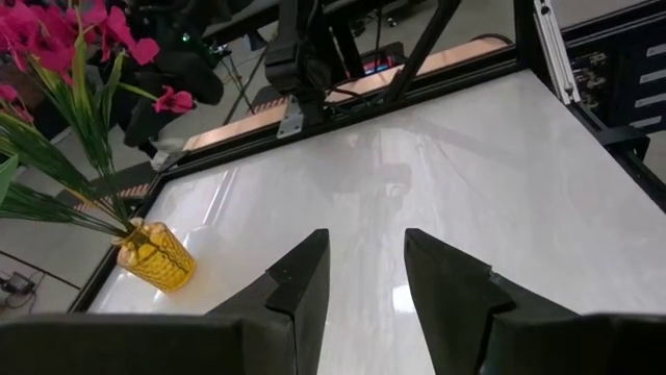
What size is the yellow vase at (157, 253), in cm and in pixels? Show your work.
Physical span ≈ 9.9 cm
Endpoints: (128, 236), (191, 274)
Span in pixels = √((191 - 128)² + (274 - 236)²) = 74 px
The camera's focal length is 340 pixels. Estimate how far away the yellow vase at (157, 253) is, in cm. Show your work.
Depth = focal length × physical span / span in pixels = 340 × 9.9 / 74 = 45.5 cm
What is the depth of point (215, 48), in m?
1.19
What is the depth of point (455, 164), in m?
0.45
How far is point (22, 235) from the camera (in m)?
3.06
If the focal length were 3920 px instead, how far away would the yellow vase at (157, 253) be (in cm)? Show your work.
Depth = focal length × physical span / span in pixels = 3920 × 9.9 / 74 = 524.4 cm
